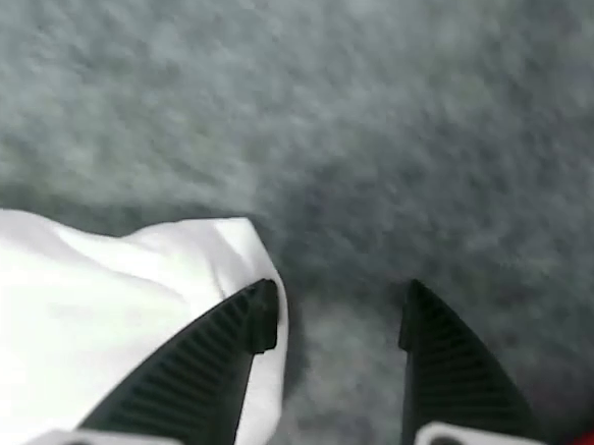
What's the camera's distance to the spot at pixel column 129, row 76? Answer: roughly 4.3 inches
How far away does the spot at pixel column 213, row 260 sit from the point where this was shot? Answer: roughly 4.8 inches
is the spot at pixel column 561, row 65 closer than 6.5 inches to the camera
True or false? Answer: true
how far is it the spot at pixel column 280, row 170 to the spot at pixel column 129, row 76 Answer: roughly 1.6 inches
